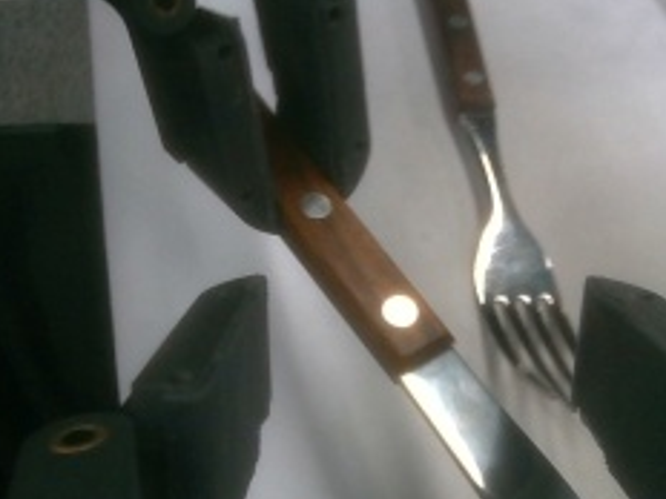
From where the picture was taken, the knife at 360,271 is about 11.6 cm away.
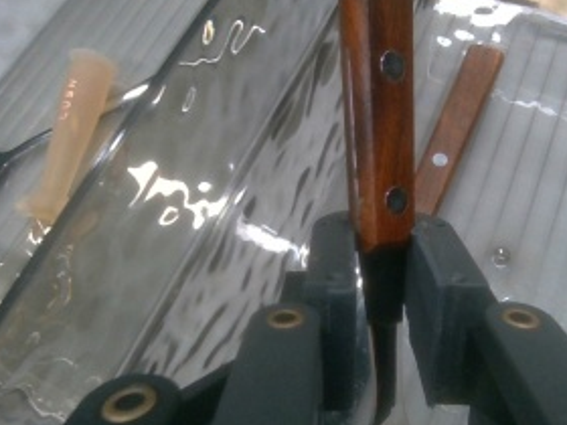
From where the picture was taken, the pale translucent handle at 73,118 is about 20.9 cm away.
